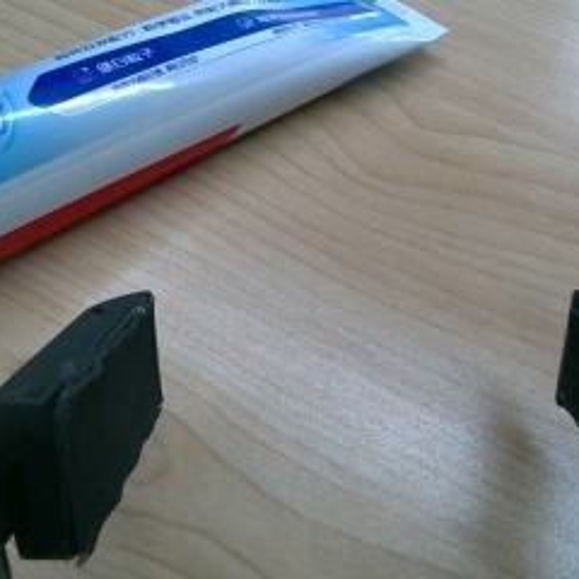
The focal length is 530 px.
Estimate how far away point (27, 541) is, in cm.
6.5
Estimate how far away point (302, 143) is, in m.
0.158
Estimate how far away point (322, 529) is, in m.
0.106
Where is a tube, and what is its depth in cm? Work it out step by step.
Location: (44, 133)
Endpoints: (60, 54), (126, 193)
Size in the image = sqrt((126 - 60)^2 + (193 - 54)^2) = 154 px
Actual size: about 3.7 cm
Distance = focal length * actual size / size in the image = 530 * 3.7 / 154 = 12.7 cm
